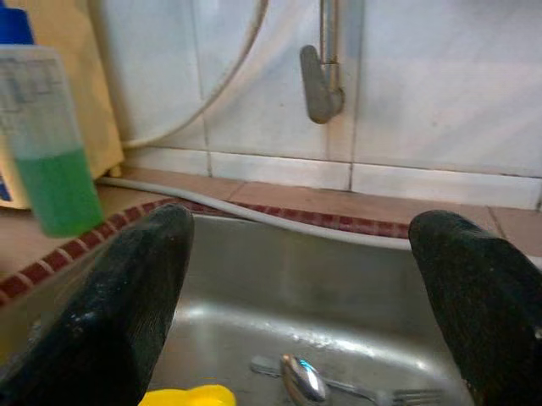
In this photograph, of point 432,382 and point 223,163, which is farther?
point 223,163

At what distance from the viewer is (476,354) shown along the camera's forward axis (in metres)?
0.07

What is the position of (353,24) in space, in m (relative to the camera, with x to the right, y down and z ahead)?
(0.082, -0.174, 0.338)

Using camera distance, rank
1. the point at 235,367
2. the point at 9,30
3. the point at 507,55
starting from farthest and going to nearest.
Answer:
the point at 235,367 → the point at 507,55 → the point at 9,30

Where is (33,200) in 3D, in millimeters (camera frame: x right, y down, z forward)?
(-225, 2, 319)

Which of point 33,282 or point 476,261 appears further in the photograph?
point 33,282

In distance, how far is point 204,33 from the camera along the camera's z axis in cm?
39.2

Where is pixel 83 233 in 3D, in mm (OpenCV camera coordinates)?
(-189, 35, 340)

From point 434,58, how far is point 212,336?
0.38 m

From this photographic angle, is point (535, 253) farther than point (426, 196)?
No

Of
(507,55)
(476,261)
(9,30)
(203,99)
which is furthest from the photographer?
(203,99)

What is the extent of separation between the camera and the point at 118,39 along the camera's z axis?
430mm

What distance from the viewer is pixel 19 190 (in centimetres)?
33.5

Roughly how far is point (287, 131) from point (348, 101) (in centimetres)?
7.9

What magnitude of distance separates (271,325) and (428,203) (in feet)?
0.75

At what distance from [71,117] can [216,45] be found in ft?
0.59

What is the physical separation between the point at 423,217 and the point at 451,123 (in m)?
0.30

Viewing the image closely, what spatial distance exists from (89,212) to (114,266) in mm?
315

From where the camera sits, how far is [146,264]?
6.8 centimetres

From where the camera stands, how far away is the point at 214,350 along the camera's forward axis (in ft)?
1.27

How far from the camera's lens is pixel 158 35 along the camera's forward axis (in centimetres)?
41.1

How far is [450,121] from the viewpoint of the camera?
13.62 inches

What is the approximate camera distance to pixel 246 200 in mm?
399
